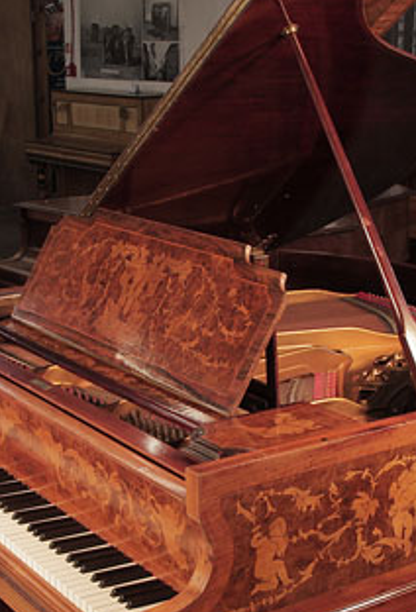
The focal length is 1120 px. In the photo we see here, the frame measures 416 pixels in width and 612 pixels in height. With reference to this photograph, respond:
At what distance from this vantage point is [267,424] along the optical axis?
2.02 metres

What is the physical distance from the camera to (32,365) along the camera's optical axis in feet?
8.61

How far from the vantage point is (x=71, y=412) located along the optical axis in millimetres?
2228

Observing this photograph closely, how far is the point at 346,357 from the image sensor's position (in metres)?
2.91

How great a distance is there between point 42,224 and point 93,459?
3611mm

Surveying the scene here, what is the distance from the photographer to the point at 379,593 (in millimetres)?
2032

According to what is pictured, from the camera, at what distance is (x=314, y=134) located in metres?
2.90

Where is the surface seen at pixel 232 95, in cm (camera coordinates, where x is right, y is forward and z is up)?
(6, 261, 48)

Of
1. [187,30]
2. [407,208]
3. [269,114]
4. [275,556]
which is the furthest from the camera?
[187,30]

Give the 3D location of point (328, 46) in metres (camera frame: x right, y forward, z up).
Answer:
(0.27, 2.56, 0.57)

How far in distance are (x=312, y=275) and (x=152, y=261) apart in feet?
5.54

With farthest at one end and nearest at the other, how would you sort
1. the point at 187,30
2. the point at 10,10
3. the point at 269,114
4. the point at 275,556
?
1. the point at 10,10
2. the point at 187,30
3. the point at 269,114
4. the point at 275,556

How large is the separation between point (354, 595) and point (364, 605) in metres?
0.03

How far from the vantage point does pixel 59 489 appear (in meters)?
2.25

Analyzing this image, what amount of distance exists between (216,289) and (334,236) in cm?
296

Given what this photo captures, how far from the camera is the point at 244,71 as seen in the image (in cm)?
253

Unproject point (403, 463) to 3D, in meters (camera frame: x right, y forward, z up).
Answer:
(0.35, 2.00, -0.28)

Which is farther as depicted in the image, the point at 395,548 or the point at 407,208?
the point at 407,208

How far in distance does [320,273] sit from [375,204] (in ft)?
5.46

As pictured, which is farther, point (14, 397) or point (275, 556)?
point (14, 397)

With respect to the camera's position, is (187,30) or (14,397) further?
(187,30)

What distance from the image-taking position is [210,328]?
2257mm

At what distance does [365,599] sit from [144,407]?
0.60 m
